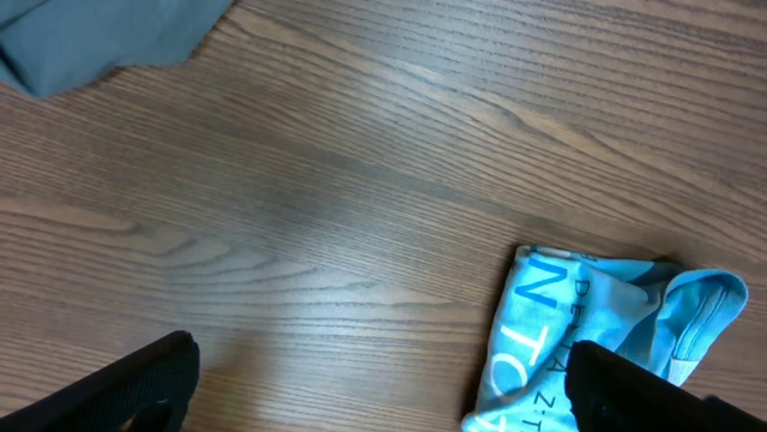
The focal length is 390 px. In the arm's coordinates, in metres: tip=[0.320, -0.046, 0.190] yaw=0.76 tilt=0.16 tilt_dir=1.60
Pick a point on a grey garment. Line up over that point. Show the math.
Grey garment: pixel (67, 37)
Spot straight below the gripper: (354, 172)
Error right in the image ≈ -0.138 m
Error up in the image ≈ 0.081 m
Image right, in the arm's axes = (cos(yaw), sin(yaw)) = (cos(0.76), sin(0.76)) = (0.725, 0.689)
Image up, in the arm's axes = (-sin(yaw), cos(yaw)) = (-0.689, 0.725)
Move = error right * image right + error up * image up = -0.138 * (0.725, 0.689) + 0.081 * (-0.689, 0.725) = (-0.156, -0.036) m
Target = tip + move = (0.320, -0.046) + (-0.156, -0.036) = (0.164, -0.082) m
Length of the move = sqrt((-0.156)^2 + (-0.036)^2) = 0.160 m
Lined up before the move (within 0.02 m)? 0.160 >= 0.02, so no
